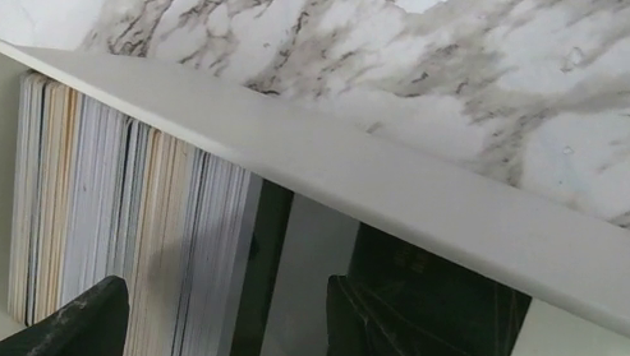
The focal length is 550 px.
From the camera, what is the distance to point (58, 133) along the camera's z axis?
158 mm

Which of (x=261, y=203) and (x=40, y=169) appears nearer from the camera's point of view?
(x=261, y=203)

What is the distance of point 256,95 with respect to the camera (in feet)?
0.594

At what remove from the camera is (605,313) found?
88 mm

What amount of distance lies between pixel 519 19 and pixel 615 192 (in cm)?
5.3

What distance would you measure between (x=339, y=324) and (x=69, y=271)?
0.293ft

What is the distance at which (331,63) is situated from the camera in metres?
0.182

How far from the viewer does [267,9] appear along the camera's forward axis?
188 mm

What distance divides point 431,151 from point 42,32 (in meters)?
0.170

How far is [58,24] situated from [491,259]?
0.670 ft

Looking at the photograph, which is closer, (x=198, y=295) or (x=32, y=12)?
(x=198, y=295)

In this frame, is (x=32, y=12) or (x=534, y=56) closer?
(x=534, y=56)

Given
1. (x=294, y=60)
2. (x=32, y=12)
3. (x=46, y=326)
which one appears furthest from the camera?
(x=32, y=12)

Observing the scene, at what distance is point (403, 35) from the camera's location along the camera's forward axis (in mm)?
173

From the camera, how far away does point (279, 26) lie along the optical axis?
0.615 feet

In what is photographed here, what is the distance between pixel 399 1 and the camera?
0.172 metres

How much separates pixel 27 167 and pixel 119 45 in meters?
0.070

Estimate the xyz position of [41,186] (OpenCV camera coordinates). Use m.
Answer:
(-0.085, 0.003, 0.164)

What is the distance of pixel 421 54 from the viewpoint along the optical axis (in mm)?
171

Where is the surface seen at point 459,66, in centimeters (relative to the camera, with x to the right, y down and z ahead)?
(4.1, -3.2, 16.8)

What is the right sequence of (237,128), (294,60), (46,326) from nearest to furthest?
(46,326) → (237,128) → (294,60)

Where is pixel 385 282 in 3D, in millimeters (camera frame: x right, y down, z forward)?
(22, 34, 178)

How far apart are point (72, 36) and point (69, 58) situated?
0.299 ft
